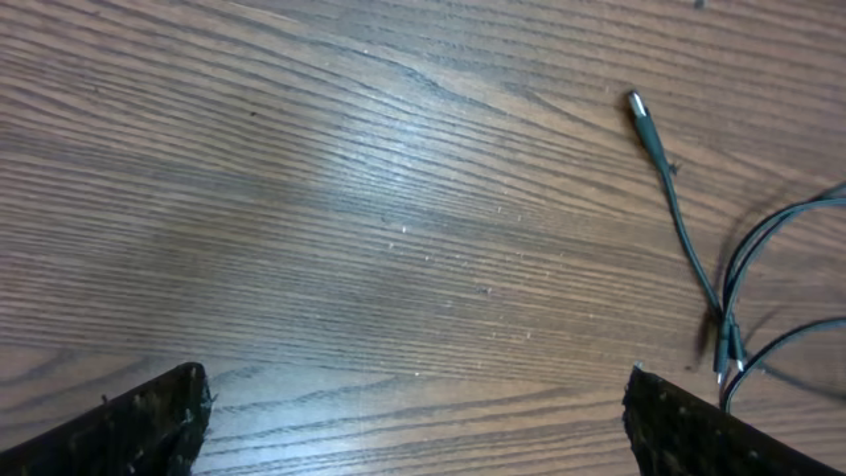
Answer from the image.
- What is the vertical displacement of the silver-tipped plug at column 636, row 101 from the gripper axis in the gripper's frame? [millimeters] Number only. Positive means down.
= -36
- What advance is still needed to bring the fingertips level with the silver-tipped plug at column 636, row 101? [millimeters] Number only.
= 181
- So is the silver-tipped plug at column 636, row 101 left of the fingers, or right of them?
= right
